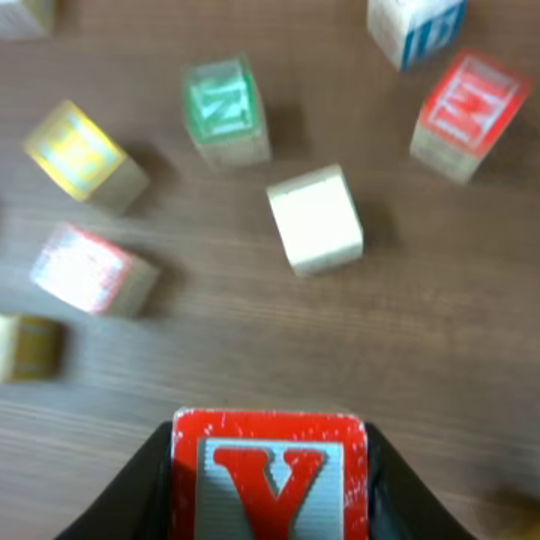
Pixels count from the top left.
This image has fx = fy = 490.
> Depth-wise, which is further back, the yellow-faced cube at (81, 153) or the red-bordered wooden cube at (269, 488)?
yellow-faced cube
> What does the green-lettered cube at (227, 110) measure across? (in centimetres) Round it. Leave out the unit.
4
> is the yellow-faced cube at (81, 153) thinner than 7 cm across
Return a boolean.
True
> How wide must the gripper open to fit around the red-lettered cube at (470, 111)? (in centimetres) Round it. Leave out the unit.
3
